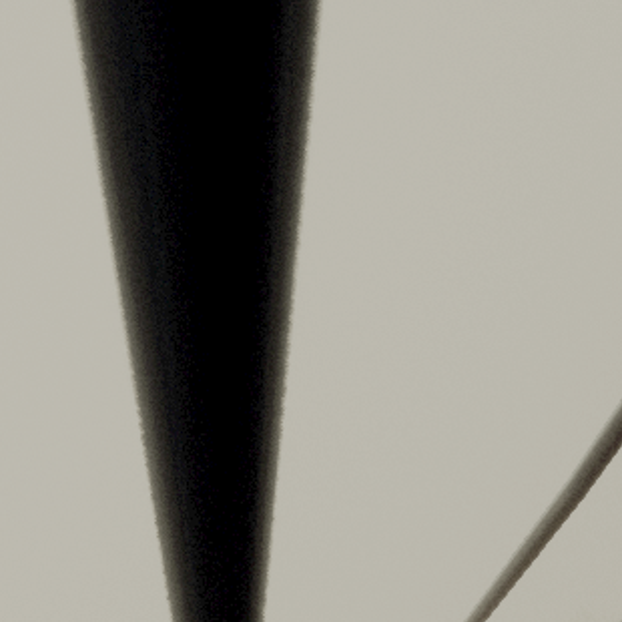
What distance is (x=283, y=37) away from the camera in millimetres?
212

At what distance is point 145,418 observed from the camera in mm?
329

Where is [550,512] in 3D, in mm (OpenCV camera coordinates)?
(778, 662, 1991)

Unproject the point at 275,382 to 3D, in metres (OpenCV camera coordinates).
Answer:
(-0.02, 0.04, 0.33)

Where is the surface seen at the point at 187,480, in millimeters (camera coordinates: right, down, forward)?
(-68, 94, 348)

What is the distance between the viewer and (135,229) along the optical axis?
250 mm

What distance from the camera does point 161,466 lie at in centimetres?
35

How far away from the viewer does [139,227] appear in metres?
0.25

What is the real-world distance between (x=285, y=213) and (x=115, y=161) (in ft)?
0.22

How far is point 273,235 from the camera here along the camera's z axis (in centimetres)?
26

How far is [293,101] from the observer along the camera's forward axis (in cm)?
24

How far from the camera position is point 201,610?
0.46 m

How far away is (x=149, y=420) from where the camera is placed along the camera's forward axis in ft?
1.08

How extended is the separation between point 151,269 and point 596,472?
1.86 meters
